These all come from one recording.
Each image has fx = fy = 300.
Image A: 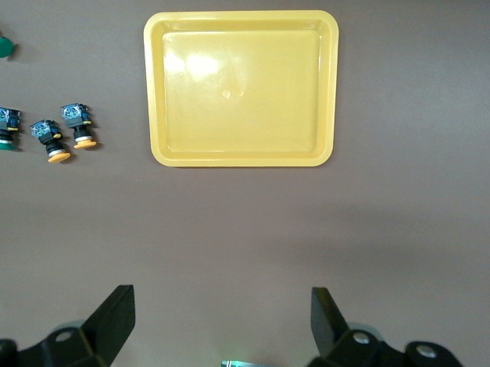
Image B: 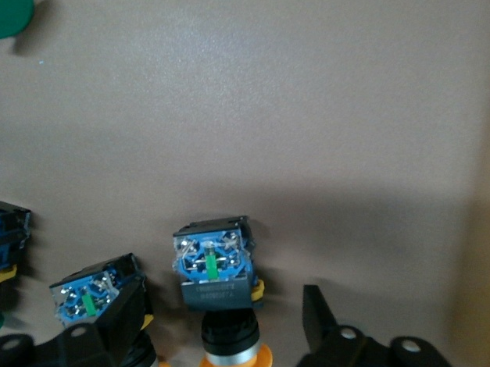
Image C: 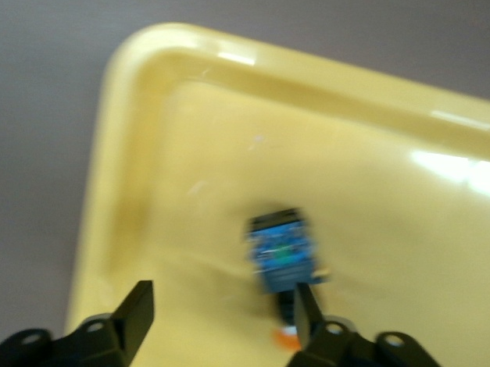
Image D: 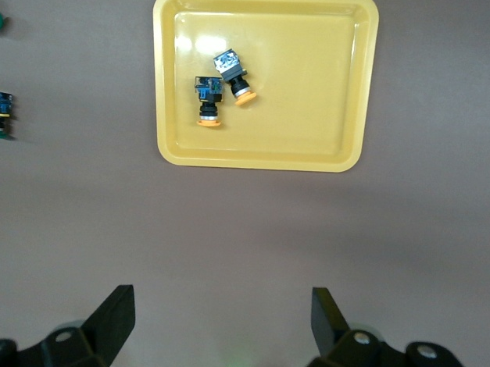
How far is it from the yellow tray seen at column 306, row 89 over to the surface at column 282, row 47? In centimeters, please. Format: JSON {"answer_cm": 8}
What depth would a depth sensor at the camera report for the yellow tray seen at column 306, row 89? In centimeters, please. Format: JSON {"answer_cm": 49}
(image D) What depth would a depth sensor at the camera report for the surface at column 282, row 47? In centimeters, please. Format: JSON {"answer_cm": 48}
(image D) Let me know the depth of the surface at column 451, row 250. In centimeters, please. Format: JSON {"answer_cm": 55}
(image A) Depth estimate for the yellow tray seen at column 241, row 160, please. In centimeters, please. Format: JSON {"answer_cm": 57}
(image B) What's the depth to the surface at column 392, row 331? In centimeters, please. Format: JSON {"answer_cm": 16}
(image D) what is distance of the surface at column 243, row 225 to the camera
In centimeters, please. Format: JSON {"answer_cm": 56}
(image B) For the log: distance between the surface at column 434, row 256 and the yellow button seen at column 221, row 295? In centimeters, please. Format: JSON {"answer_cm": 11}
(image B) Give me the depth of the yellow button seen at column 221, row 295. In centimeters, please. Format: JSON {"answer_cm": 14}
